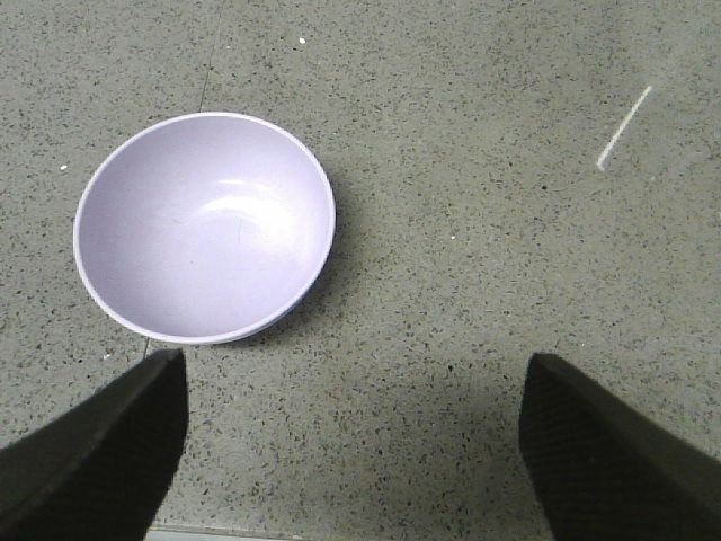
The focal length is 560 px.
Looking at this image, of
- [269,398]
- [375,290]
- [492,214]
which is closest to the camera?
[269,398]

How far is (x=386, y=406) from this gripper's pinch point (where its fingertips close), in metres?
0.20

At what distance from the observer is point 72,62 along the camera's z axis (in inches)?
15.89

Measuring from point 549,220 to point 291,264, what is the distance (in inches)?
6.69

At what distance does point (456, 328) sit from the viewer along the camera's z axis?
1.084 feet

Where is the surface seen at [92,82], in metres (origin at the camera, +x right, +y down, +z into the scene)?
(-0.187, -0.120, 0.396)

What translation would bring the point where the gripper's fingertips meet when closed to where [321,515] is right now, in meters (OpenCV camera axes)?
(-0.019, 0.105, 0.168)

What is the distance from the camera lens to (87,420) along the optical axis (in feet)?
0.28

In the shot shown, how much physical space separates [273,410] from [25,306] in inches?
6.24

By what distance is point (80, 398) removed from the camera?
30.7 cm

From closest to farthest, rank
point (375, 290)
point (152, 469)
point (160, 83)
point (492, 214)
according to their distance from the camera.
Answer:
point (152, 469) < point (375, 290) < point (492, 214) < point (160, 83)

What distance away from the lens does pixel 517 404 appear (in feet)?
1.03

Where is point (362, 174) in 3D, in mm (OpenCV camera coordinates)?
(3, -53, 372)

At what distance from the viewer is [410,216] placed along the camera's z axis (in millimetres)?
360

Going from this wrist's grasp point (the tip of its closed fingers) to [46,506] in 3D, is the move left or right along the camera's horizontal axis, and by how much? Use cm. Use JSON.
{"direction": "left", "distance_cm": 3.6}

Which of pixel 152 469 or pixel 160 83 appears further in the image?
pixel 160 83

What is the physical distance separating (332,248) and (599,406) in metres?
0.26

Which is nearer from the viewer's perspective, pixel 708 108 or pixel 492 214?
pixel 492 214

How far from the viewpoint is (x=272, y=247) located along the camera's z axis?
332 mm

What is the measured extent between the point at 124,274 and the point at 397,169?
0.595 feet

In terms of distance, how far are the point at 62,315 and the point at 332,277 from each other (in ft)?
0.52

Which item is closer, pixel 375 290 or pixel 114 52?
pixel 375 290

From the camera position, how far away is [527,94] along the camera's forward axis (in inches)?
15.95

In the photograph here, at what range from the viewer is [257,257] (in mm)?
331

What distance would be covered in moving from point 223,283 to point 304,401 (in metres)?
0.08

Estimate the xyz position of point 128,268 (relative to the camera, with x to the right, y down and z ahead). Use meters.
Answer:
(-0.127, 0.009, 0.312)

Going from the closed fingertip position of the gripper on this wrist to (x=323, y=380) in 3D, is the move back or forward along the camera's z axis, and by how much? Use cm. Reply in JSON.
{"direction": "forward", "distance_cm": 19.5}
